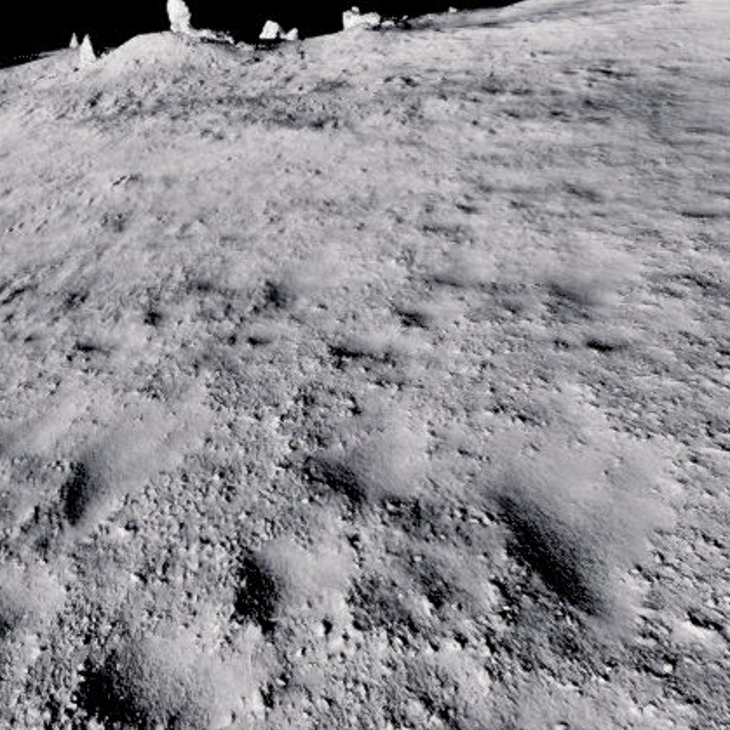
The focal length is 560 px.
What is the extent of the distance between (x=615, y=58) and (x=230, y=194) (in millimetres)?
14525

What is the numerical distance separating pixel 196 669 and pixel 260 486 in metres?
1.60

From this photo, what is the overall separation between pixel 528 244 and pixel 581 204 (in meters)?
1.82

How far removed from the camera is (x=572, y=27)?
2655 centimetres

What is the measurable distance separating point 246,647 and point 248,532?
3.24 feet

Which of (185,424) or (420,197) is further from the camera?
(420,197)

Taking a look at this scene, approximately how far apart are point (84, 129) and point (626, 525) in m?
30.3

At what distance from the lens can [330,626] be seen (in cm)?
348

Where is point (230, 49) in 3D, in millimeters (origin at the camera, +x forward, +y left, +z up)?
(40750, 9703, 22729)

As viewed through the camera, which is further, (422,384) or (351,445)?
(422,384)

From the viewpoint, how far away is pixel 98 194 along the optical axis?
16430 mm

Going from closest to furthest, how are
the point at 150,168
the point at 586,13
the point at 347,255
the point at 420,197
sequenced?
the point at 347,255 → the point at 420,197 → the point at 150,168 → the point at 586,13

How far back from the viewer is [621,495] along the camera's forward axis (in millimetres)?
3973

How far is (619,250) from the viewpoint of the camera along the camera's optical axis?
774 cm

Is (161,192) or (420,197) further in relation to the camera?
(161,192)

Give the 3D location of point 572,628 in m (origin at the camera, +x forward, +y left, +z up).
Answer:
(3.19, -1.20, -1.52)

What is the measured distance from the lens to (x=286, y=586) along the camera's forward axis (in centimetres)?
381

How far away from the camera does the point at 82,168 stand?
64.6 feet

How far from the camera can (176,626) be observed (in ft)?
12.1

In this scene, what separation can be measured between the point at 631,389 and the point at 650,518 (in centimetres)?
158

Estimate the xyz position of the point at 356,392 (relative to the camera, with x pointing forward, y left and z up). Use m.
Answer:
(5.79, 0.09, -0.29)

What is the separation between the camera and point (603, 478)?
4149 millimetres

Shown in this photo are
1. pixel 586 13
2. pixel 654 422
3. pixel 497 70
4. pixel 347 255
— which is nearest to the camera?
pixel 654 422
